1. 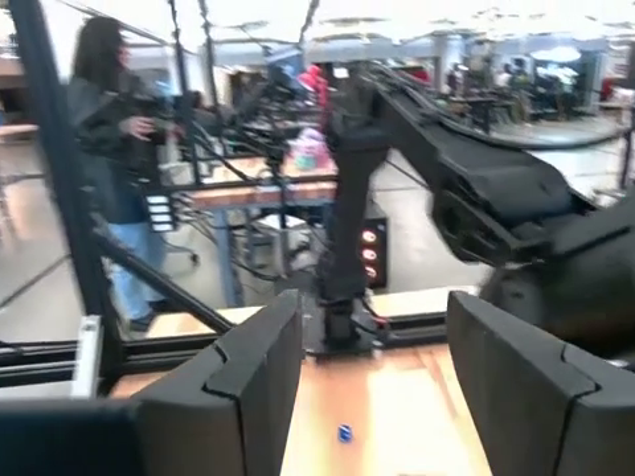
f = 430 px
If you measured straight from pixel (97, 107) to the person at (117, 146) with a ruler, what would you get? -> around 0.17 m
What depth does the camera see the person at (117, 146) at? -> around 1.85 m
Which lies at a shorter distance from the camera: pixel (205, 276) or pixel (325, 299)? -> pixel (325, 299)
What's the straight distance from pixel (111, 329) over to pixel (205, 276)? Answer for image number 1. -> around 2.24 m
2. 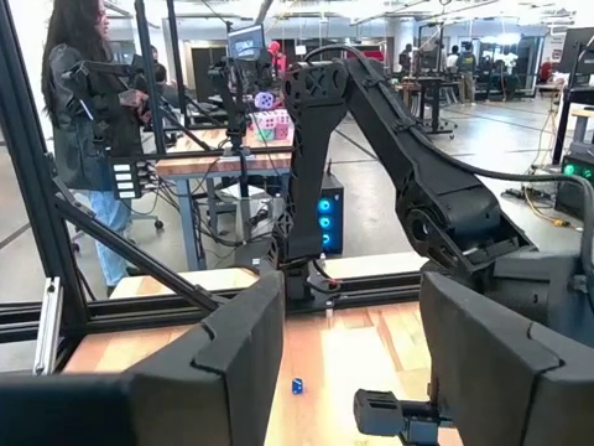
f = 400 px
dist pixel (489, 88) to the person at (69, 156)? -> around 5.33 m
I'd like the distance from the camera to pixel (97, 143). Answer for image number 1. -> around 1.81 m
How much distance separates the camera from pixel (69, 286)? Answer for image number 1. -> around 2.94 m
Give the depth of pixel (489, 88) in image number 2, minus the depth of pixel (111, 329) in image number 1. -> 4.70 m
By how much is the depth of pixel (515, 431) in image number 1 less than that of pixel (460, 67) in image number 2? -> 5.19 m
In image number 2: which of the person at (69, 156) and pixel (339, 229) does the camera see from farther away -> pixel (339, 229)
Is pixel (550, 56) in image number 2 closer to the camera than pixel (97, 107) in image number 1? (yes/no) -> no
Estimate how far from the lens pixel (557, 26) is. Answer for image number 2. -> around 4.96 m
